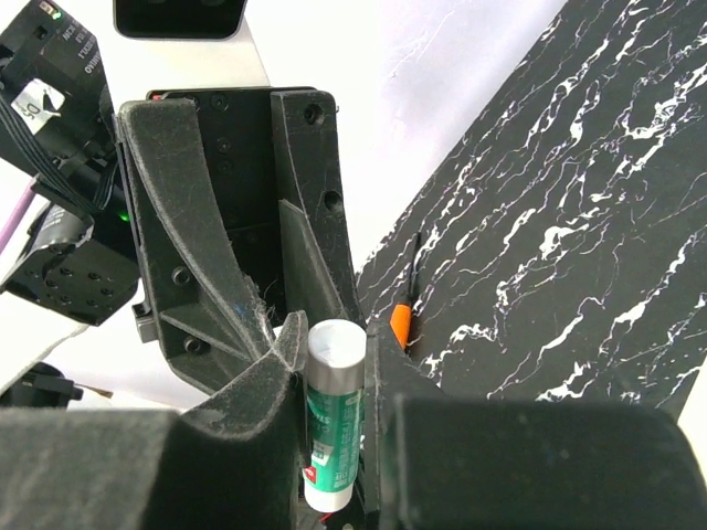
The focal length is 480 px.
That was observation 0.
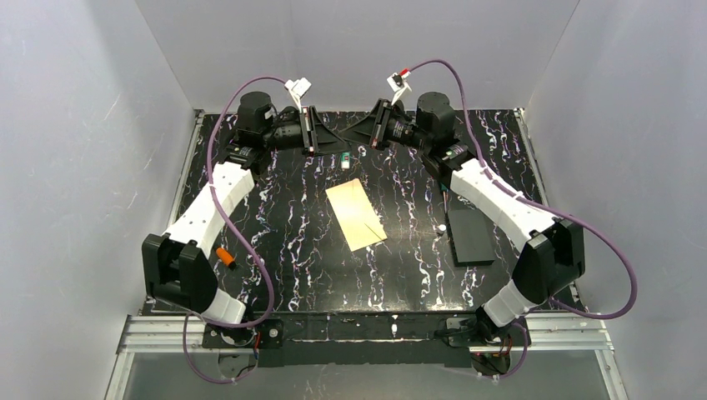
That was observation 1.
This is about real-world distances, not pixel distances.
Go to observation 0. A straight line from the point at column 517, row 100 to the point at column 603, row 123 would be 15 cm long.
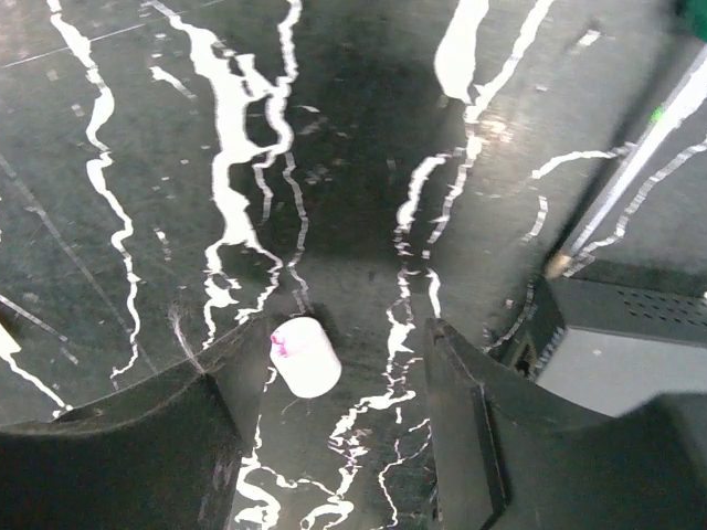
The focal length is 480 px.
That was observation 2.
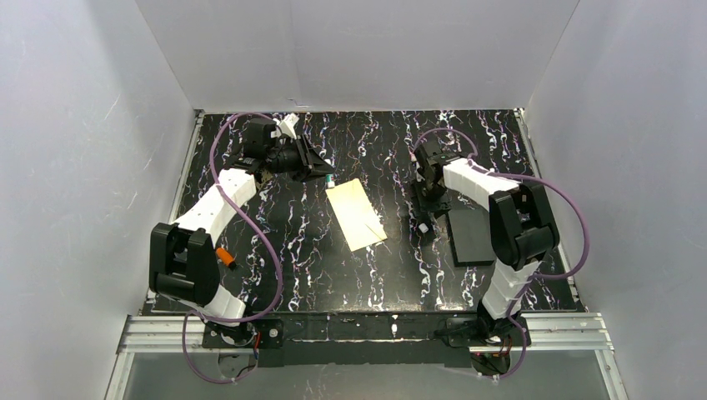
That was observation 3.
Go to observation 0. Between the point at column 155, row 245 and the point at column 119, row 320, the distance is 65 cm.
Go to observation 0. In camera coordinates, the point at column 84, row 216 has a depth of 25 cm.
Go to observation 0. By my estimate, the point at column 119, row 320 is 75 cm from the camera.
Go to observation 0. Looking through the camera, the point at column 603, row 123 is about 52 cm away.
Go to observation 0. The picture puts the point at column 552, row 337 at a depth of 47 cm.
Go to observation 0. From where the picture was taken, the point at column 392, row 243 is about 74 cm away.
